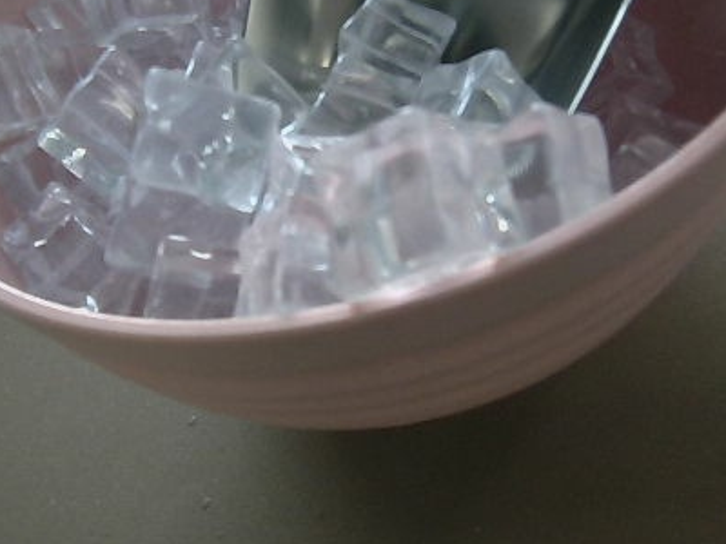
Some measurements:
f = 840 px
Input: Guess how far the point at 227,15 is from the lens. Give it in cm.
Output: Roughly 23.4 centimeters from the viewpoint.
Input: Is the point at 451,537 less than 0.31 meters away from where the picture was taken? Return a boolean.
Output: True
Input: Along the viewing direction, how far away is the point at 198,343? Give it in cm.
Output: It's roughly 12.4 centimeters from the lens.
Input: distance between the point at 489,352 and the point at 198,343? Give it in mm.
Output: About 46 millimeters apart.
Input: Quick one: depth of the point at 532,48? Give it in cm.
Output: The depth is 19.1 centimeters.
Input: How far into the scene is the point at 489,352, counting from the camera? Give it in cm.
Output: Its depth is about 13.6 centimeters.
